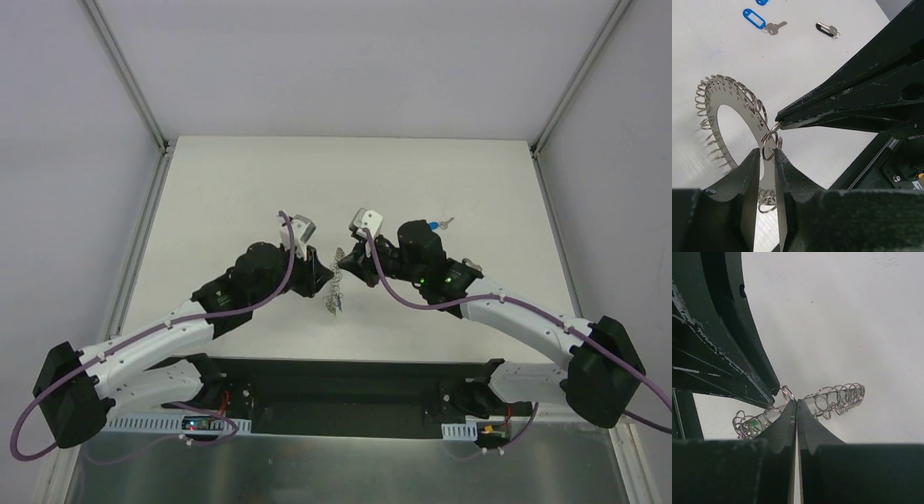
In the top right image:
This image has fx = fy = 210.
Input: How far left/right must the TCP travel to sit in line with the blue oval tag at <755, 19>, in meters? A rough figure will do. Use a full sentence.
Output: Lining my fingers up with the blue oval tag at <755, 19> takes a sideways move of 0.02 meters to the left.
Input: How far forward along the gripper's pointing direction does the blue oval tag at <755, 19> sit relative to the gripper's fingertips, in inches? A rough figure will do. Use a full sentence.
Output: The axial distance from the jaws to the blue oval tag at <755, 19> is 13 inches.
